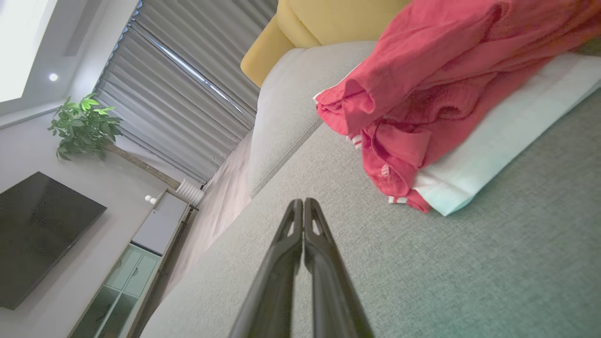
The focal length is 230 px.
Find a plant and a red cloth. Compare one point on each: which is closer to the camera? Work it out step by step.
Plant: pixel (84, 125), depth ≈ 260.5 cm
Red cloth: pixel (462, 48), depth ≈ 12.0 cm
Comparison: 12.0 < 260.5
Answer: red cloth
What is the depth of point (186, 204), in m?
2.99
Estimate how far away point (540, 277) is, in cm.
10.0
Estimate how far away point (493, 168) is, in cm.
13.2
